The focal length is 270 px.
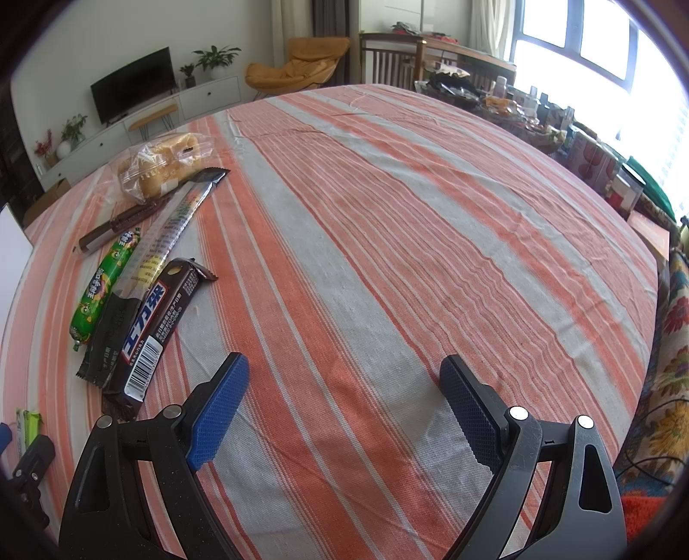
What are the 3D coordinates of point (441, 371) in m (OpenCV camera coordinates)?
(0.046, 0.039, 0.110)

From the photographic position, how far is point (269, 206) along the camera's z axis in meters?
0.196

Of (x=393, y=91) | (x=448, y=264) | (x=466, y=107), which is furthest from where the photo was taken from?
(x=466, y=107)

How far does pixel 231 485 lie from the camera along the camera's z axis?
0.274ft

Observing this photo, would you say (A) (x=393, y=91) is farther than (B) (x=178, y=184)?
Yes

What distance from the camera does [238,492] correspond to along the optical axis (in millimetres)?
82

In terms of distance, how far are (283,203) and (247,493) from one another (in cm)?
19.1

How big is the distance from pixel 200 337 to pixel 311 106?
1.367 ft

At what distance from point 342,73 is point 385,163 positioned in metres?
2.495

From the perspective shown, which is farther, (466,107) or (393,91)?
(466,107)

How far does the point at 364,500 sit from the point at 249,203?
0.210 meters

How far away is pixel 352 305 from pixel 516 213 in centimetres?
17.6

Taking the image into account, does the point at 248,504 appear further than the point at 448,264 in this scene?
No

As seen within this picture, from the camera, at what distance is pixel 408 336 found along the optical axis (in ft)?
0.420

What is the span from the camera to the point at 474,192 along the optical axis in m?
0.208

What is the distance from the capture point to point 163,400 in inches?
4.13

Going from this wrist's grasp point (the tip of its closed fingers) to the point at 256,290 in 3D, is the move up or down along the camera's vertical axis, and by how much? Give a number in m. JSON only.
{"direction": "up", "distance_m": 0.033}

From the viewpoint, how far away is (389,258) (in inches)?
6.31

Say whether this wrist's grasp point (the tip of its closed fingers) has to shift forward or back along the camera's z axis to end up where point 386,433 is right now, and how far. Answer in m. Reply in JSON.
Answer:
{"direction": "back", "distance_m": 0.030}

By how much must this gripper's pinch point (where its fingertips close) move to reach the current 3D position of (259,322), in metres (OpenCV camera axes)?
(-0.044, -0.017, 0.005)

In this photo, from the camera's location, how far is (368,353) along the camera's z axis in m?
0.123

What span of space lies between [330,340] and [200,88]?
9.221 feet

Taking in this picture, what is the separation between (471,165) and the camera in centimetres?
24.3

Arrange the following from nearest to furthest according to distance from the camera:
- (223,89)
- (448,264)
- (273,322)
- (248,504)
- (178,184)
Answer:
(248,504)
(273,322)
(448,264)
(178,184)
(223,89)

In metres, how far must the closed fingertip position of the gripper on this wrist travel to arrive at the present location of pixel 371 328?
0.021

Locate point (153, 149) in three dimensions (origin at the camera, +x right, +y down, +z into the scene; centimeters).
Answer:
(-15.7, -11.5, 16.1)

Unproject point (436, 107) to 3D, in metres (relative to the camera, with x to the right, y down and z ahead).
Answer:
(0.182, -0.340, 0.399)
